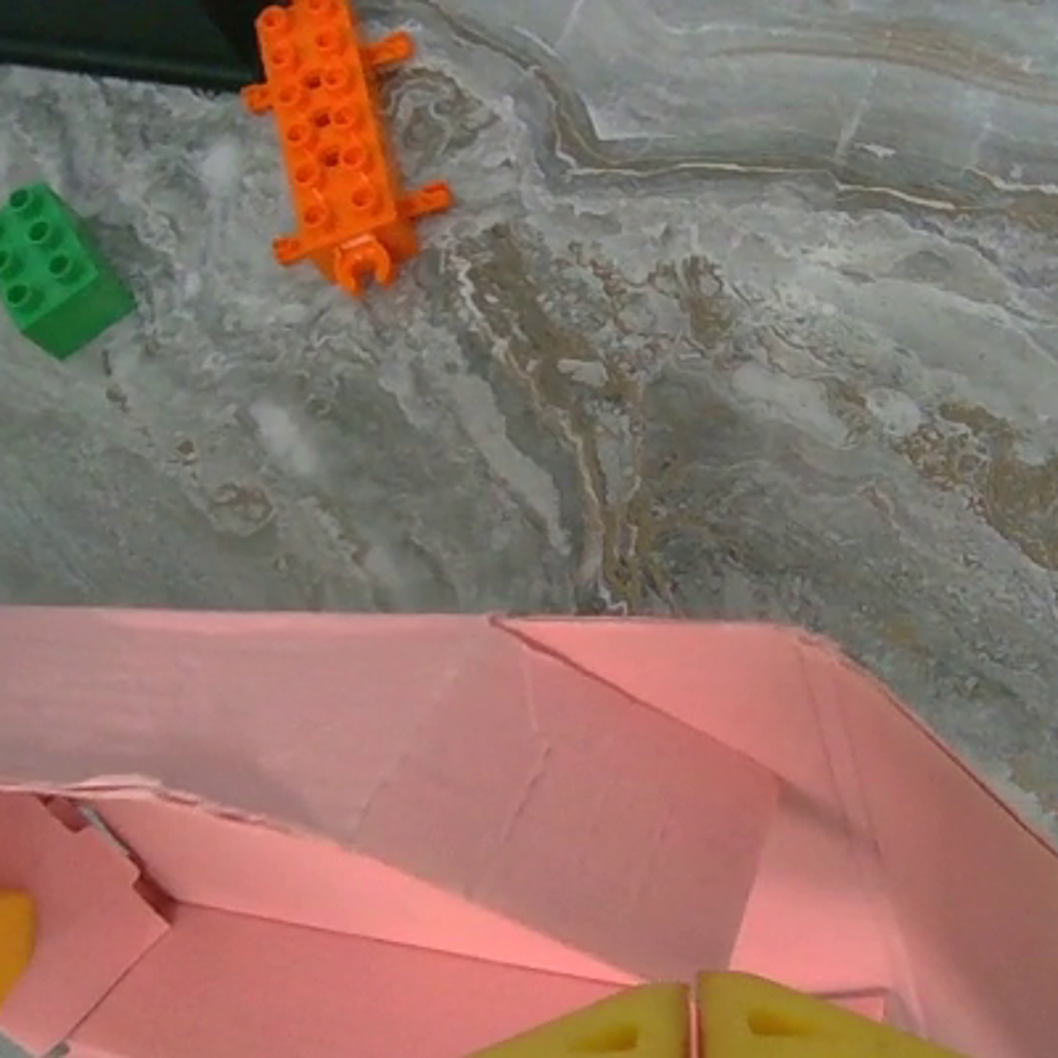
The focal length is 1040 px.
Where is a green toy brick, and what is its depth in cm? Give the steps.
Pixel: (48, 268)
Opposite edges: (3, 302), (88, 239)
Size in the image = √((88 − 3)² + (302 − 239)²) = 106 px
True size ≈ 3.3 cm
Depth = focal length × true size ÷ size in the image = 1040 × 3.3 ÷ 106 = 32.4 cm
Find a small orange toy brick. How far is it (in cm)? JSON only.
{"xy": [339, 136], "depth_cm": 32.6}
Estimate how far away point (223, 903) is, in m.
0.241
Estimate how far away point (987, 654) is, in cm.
27.6
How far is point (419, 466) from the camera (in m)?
0.315
